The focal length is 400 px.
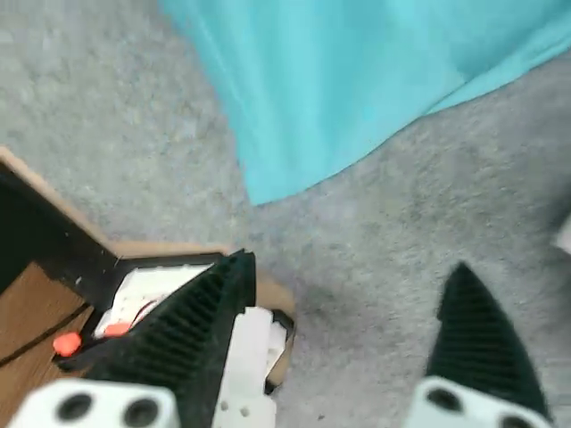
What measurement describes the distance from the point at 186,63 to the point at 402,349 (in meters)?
0.203

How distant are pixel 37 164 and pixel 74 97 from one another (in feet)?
0.140

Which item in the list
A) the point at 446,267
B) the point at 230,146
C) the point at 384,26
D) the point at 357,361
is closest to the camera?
the point at 384,26

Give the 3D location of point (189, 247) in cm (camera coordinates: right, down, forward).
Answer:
(-4.8, 2.0, 21.5)

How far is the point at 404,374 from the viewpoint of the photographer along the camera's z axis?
261mm

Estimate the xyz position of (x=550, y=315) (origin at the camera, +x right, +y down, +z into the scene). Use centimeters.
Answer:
(14.9, 5.8, 22.4)

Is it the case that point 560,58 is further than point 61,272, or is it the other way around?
point 61,272

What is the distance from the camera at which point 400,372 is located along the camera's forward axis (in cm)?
26.1

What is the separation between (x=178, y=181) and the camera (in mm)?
193

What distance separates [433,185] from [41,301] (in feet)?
0.727

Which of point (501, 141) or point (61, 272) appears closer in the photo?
point (501, 141)

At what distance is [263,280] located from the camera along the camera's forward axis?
226mm

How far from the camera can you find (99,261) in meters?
0.223

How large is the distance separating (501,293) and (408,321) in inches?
2.04

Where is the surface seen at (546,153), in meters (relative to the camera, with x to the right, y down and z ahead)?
(0.113, -0.024, 0.172)

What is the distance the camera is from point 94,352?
0.724 ft

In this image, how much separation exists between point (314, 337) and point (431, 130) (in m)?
0.143

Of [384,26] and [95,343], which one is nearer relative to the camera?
[384,26]

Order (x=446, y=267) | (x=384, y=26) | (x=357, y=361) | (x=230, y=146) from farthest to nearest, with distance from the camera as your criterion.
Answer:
1. (x=357, y=361)
2. (x=446, y=267)
3. (x=230, y=146)
4. (x=384, y=26)

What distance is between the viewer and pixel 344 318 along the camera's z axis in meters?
0.239

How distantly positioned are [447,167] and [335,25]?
0.078 meters

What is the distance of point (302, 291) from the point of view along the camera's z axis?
0.751 ft

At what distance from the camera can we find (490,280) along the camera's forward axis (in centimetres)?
21.4
